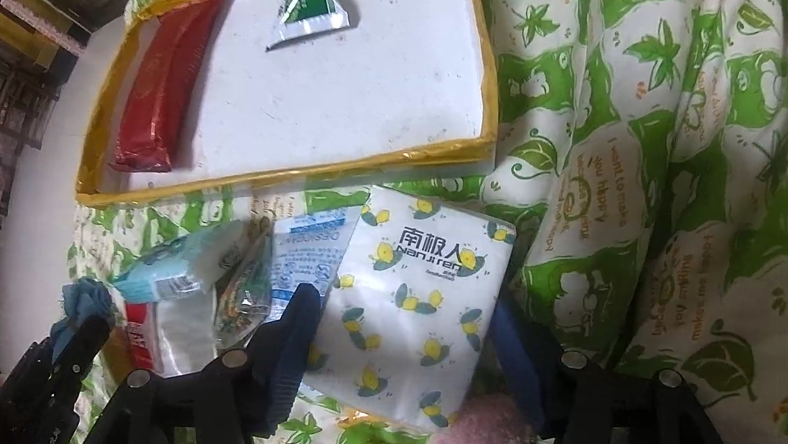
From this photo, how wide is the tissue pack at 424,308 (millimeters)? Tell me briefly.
Probably around 51 mm.

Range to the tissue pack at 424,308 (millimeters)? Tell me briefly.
Estimated at 101 mm.

